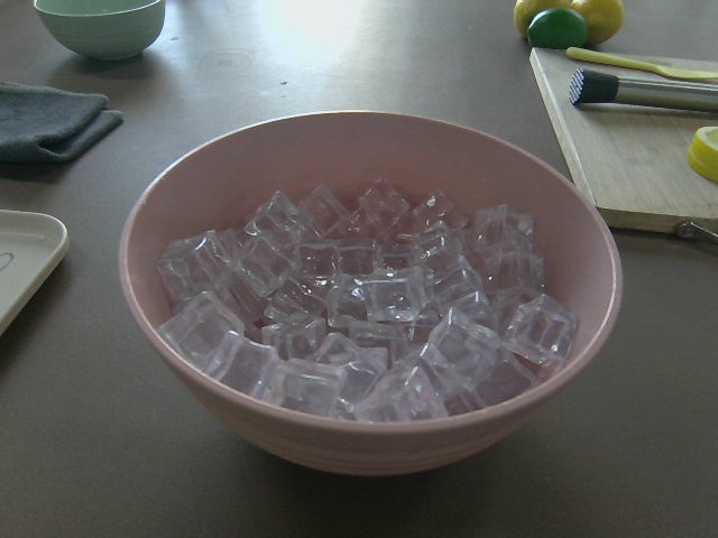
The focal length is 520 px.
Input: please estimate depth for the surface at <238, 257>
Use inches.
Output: The camera is 10.1 inches from the surface at <238, 257>.
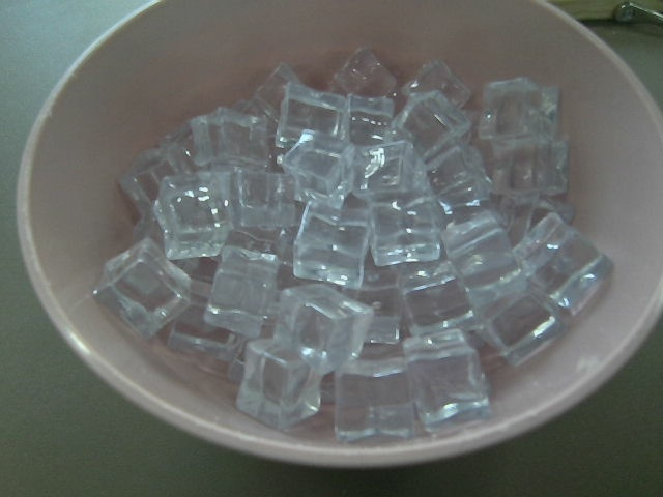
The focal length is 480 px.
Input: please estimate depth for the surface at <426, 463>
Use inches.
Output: The camera is 7.5 inches from the surface at <426, 463>.
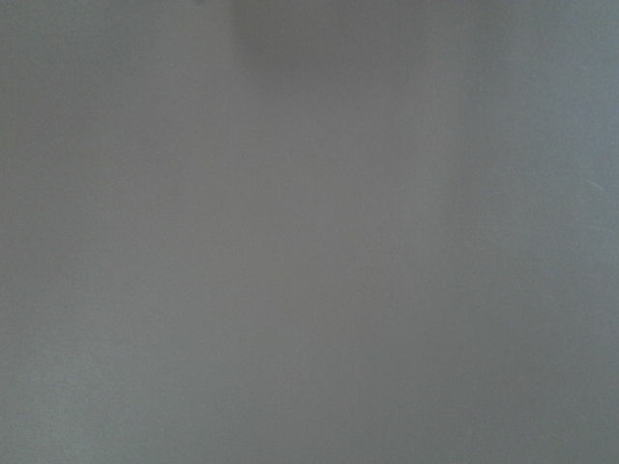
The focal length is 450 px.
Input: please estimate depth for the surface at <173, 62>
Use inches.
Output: The camera is 11.5 inches from the surface at <173, 62>.
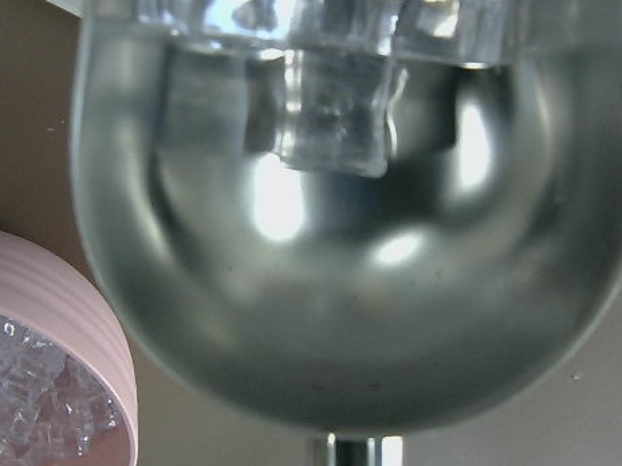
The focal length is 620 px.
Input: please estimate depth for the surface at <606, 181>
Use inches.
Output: The camera is 8.2 inches from the surface at <606, 181>.
